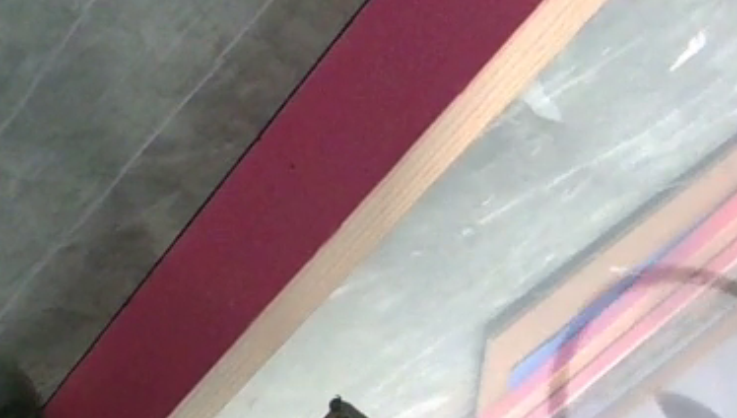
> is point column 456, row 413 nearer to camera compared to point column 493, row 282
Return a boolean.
False
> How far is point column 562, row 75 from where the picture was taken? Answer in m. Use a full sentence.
The camera is separated from point column 562, row 75 by 0.187 m.
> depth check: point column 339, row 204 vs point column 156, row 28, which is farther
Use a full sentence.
In terms of distance to the camera, between point column 339, row 204 and point column 156, row 28 the larger belongs to point column 339, row 204.
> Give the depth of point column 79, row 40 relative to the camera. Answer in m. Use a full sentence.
The camera sees point column 79, row 40 at a depth of 0.090 m.
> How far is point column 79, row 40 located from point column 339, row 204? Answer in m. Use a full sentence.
The real-world distance between point column 79, row 40 and point column 339, row 204 is approximately 0.043 m.
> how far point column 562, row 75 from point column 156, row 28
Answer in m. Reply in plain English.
Straight-line distance, point column 562, row 75 to point column 156, row 28: 0.109 m.
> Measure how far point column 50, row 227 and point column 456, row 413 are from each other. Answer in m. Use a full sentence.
The direct distance between point column 50, row 227 and point column 456, row 413 works out to 0.321 m.
